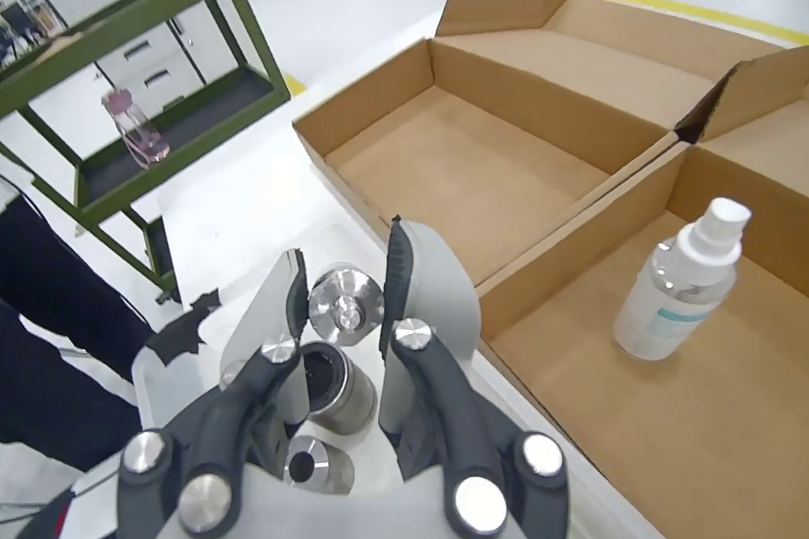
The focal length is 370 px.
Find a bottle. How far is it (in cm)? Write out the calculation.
Position in the image: (687, 276)
Edges: (651, 255), (720, 302)
Span in pixels = √((720 − 651)² + (302 − 255)²) = 83 px
Real span ≈ 3.8 cm
Distance from the camera = focal length × real span / span in pixels = 370 × 3.8 / 83 = 16.9 cm
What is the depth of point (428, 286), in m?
0.103
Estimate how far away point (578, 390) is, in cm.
24.2
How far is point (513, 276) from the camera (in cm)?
24.0
